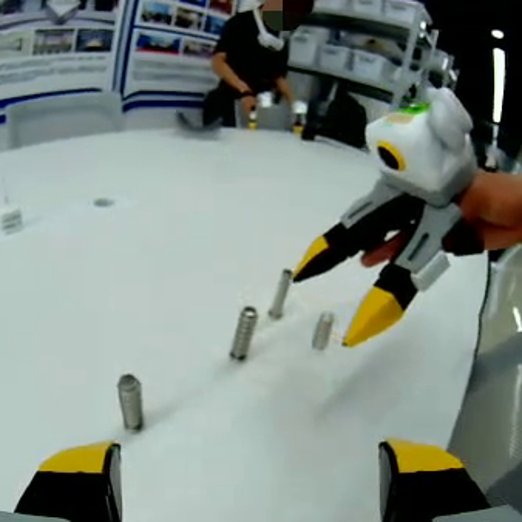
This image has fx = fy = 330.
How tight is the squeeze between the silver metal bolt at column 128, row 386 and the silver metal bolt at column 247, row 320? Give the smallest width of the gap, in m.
~0.10 m

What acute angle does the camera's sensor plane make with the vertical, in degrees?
~30°

